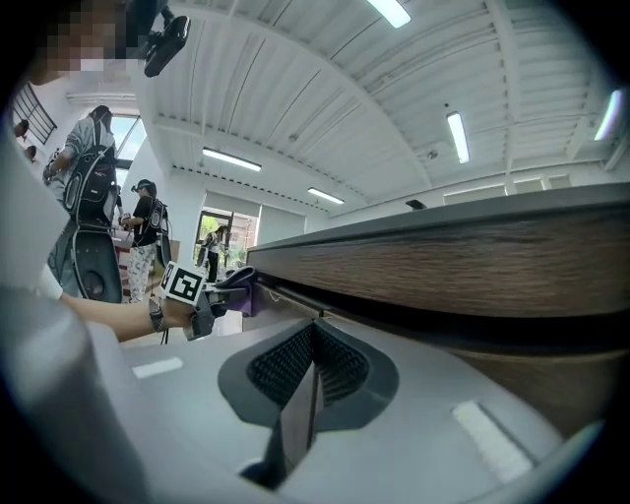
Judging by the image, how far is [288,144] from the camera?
2504mm

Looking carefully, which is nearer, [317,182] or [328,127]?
[328,127]

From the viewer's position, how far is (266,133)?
7.322 ft

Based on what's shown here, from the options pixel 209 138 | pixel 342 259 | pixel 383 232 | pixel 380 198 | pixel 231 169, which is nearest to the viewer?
pixel 383 232

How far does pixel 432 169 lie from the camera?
8.556ft

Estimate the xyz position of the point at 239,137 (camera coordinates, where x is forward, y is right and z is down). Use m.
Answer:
(2.272, -1.357, -1.981)

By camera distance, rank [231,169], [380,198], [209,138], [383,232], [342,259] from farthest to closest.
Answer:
1. [380,198]
2. [231,169]
3. [209,138]
4. [342,259]
5. [383,232]

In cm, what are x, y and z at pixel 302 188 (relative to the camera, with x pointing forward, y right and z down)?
(424.5, -29.3, -162.5)

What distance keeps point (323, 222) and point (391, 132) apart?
4.164 metres

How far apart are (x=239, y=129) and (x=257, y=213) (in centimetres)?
272.7

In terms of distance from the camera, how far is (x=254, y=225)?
4523mm

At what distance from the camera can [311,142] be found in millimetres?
2437

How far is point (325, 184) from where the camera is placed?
11.748 ft

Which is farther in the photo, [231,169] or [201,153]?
[231,169]

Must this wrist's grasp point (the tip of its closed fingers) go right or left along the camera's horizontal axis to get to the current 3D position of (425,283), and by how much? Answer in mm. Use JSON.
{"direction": "right", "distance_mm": 85}

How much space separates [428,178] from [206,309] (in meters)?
4.129

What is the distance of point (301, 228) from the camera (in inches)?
214.04

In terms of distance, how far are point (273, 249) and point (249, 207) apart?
15.381ft

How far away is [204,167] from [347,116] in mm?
3593

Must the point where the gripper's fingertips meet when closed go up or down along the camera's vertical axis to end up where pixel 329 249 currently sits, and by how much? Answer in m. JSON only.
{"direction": "up", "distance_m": 0.046}

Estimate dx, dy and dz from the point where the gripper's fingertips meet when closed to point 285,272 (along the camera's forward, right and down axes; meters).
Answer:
(0.134, -0.037, -0.006)

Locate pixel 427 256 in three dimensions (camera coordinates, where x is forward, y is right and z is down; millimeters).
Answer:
(87, 78, 9)

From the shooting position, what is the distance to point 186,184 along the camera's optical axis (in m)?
3.200

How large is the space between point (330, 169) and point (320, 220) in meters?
2.601

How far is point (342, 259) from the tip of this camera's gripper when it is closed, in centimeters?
6.6

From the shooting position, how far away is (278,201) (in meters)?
4.782

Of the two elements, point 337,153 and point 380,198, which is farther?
point 380,198
